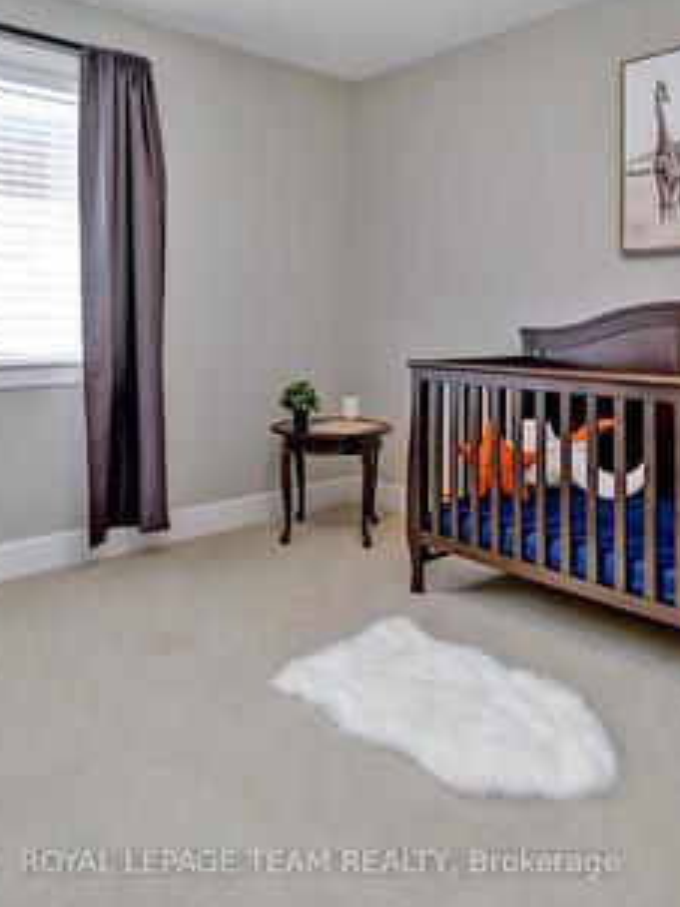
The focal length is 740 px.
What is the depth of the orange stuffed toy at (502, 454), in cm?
250.4
